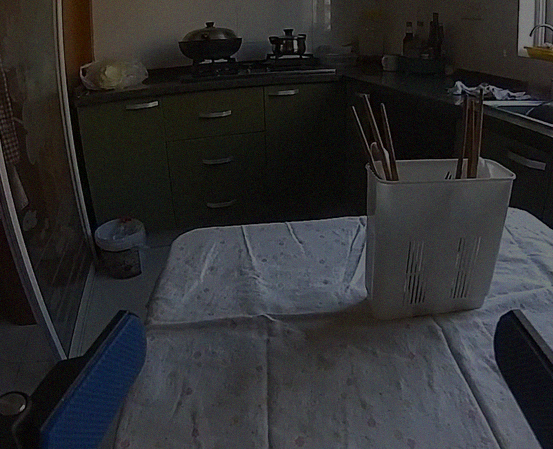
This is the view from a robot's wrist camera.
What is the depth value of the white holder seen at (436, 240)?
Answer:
0.38 m from the camera.
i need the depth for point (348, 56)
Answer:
The camera is 2.32 m from point (348, 56).
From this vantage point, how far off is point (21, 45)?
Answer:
1.09 m or so.
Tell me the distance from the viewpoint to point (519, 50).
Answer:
1.44 m from the camera.
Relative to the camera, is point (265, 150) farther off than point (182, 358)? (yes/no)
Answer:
yes
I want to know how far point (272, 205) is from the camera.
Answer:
Depth: 2.13 m.
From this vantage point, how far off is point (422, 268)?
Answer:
0.40 m.
